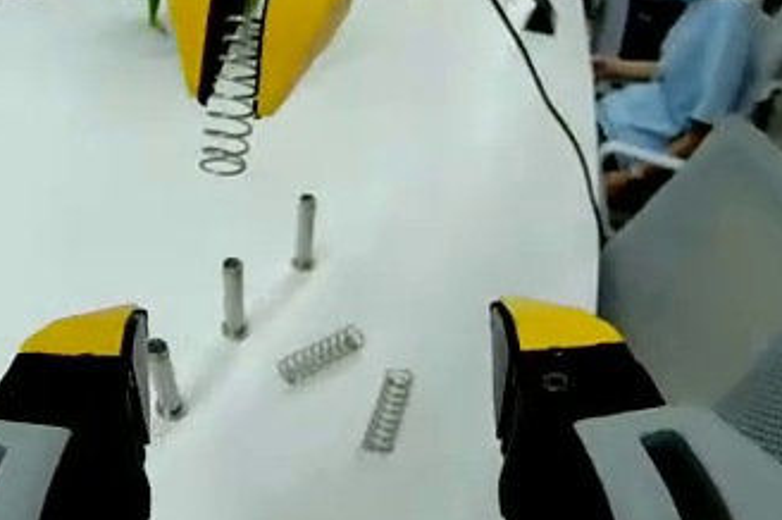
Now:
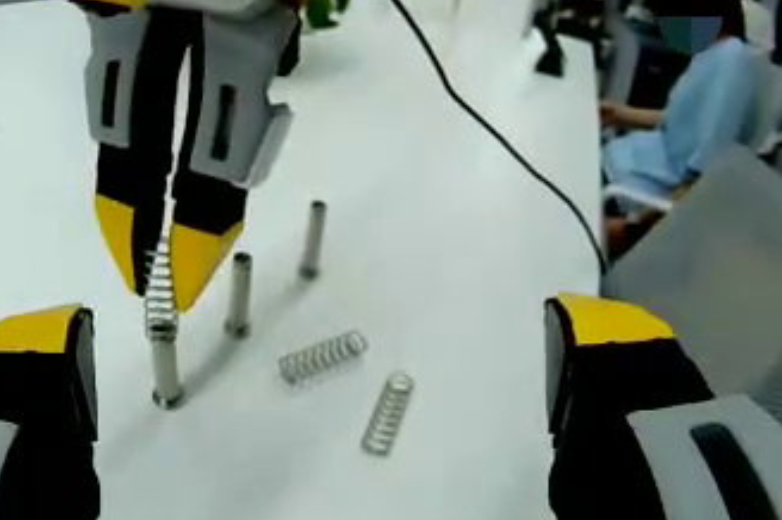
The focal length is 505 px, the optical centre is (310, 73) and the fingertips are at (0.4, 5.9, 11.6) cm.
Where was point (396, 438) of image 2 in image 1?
[397, 435]
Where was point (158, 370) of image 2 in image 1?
[159, 384]
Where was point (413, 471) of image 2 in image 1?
[412, 467]
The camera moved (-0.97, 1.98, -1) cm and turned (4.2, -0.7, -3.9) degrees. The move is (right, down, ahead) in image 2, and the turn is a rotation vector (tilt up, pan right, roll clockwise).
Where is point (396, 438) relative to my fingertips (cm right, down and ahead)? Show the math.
In image 1: (397, 435)
Lens distortion: too large to triangulate
Depth by eye ≈ 21.4 cm
Right of the camera ≈ 4.5 cm
Down from the camera ≈ 19.4 cm
Offset = (right, down, depth) - fingertips = (4.5, 19.4, 21.4) - (0.4, 5.9, 11.6) = (4.1, 13.5, 9.8) cm
Between the fingers? no
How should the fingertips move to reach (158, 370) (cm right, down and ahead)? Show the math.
In image 1: (159, 384)
Lens distortion: too large to triangulate
Depth by eye ≈ 20.7 cm
Right of the camera ≈ -7.4 cm
Down from the camera ≈ 14.5 cm
Offset = (right, down, depth) - fingertips = (-7.4, 14.5, 20.7) - (0.4, 5.9, 11.6) = (-7.8, 8.6, 9.1) cm
Between the fingers? no
